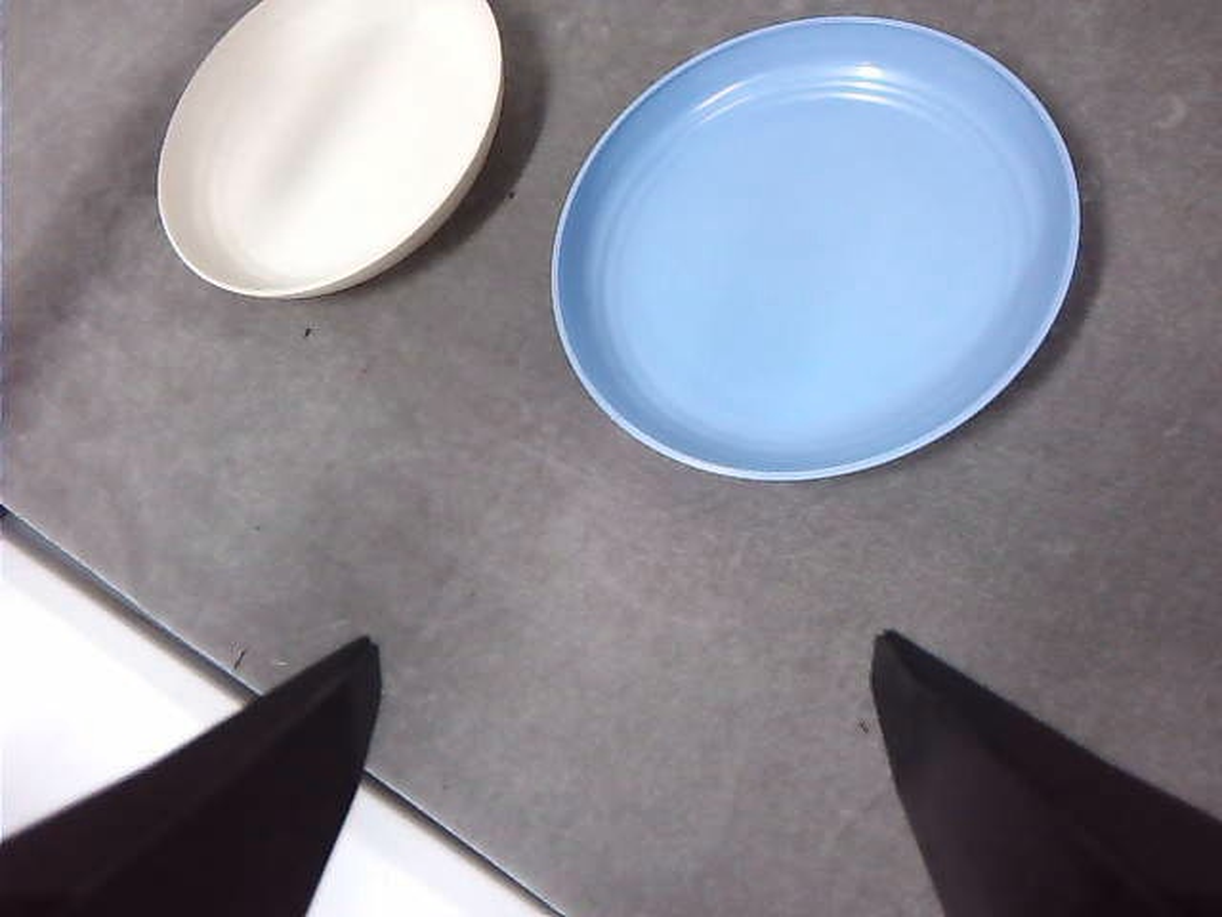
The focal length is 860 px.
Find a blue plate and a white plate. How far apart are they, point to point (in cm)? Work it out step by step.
Blue plate: at (820, 241), depth ~ 35.3 cm
White plate: at (329, 144), depth ~ 45.7 cm
Difference in the image plane ~ 24.8 cm
Depth difference = 45.7 - 35.3 = 10.4 cm
Straight-line distance = sqrt(difference in the image plane**2 + depth difference**2) = sqrt(24.8**2 + 10.4**2) = 26.9 cm
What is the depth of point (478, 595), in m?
0.36
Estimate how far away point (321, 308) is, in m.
0.43
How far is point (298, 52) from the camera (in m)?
0.48
